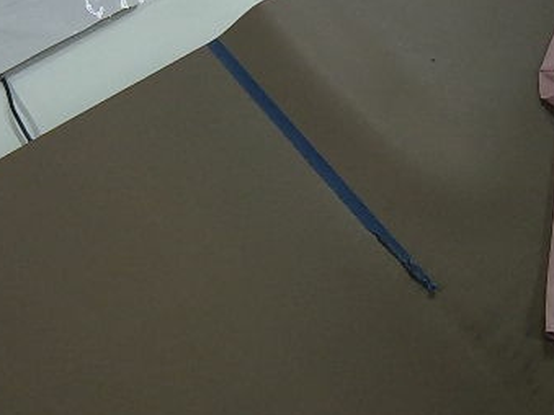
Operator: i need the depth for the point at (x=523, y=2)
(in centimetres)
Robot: 57.3 centimetres.
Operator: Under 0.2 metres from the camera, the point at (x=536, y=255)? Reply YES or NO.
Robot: NO.
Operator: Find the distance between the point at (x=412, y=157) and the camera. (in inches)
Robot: 20.3 inches.
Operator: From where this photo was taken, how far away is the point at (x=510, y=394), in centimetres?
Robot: 43.7 centimetres.
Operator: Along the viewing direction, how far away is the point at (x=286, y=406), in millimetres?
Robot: 443 millimetres.
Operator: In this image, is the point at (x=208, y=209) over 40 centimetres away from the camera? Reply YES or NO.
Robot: YES.
